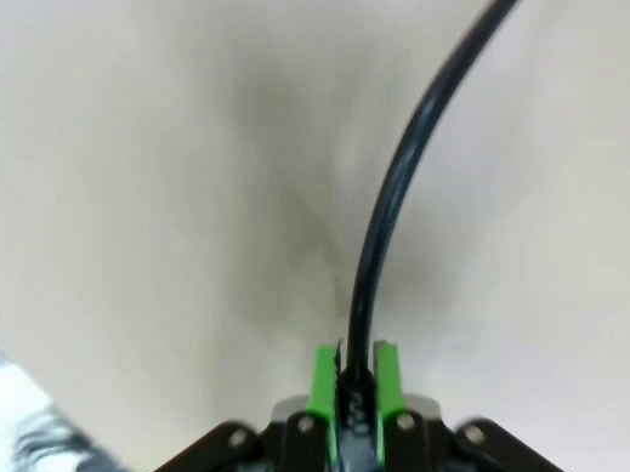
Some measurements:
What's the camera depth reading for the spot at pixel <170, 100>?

Approximately 13.7 centimeters.

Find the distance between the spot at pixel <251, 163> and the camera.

I'd estimate 14.7 centimeters.

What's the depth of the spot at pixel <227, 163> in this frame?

I'd say 14.7 centimeters.

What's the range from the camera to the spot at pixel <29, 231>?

I'd say 15.1 centimeters.

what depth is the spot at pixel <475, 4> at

The depth is 12.8 centimeters.

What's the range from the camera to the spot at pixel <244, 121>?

14.2 centimeters from the camera.

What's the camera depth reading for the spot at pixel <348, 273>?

16.5 centimeters, roughly.

